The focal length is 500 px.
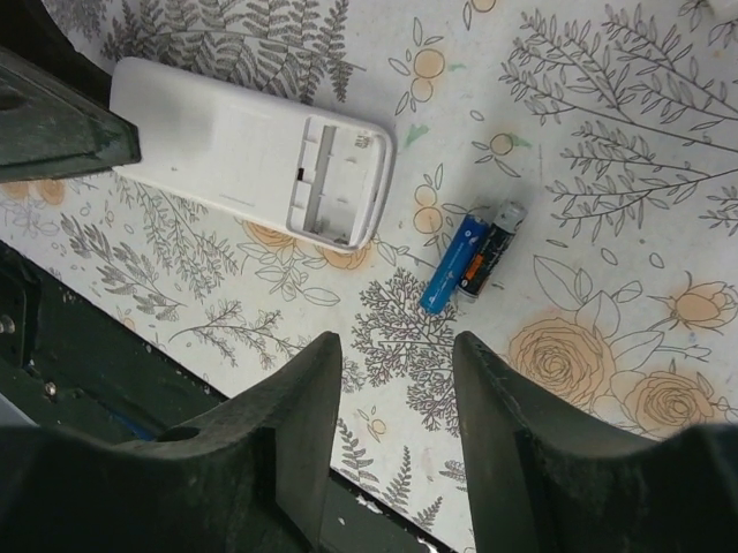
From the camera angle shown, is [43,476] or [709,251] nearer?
[43,476]

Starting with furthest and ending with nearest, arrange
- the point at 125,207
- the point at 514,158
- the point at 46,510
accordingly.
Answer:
the point at 125,207 → the point at 514,158 → the point at 46,510

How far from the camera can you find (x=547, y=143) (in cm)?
17.8

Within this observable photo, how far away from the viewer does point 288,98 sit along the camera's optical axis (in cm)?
22.7

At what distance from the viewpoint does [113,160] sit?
0.181 metres

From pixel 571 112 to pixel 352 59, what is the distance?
0.092 m

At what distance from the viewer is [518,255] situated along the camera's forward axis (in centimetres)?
19.1

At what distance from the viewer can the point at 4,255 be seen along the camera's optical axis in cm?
36.2

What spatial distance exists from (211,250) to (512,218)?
0.161 metres

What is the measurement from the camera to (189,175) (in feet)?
0.767

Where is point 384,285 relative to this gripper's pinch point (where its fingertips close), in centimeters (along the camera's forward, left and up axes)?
(7.3, 0.1, 1.6)

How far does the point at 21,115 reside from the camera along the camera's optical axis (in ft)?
0.573

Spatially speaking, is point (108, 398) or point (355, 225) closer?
point (355, 225)

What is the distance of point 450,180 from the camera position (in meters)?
0.198

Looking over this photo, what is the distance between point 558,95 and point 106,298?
28.4cm

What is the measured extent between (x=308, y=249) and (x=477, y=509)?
0.157 meters

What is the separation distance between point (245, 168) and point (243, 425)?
0.156 meters

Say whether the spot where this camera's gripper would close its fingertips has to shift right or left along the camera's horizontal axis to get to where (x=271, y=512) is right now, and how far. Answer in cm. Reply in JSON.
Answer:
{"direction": "left", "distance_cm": 2.2}

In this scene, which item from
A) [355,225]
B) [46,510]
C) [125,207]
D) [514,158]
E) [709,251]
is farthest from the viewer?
[125,207]

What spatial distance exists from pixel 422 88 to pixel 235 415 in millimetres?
154

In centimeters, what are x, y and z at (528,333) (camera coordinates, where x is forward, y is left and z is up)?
(19.4, -6.4, -2.3)

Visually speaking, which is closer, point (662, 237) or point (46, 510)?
point (46, 510)

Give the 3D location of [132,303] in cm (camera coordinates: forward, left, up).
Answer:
(30.8, 14.2, -1.6)

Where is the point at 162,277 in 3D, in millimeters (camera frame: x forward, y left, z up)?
(290, 117, 0)

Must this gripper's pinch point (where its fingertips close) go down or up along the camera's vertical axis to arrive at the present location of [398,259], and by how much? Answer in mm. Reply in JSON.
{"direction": "up", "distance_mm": 27}

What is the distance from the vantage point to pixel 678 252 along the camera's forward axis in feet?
0.537

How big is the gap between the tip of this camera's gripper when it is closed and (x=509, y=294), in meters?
0.068
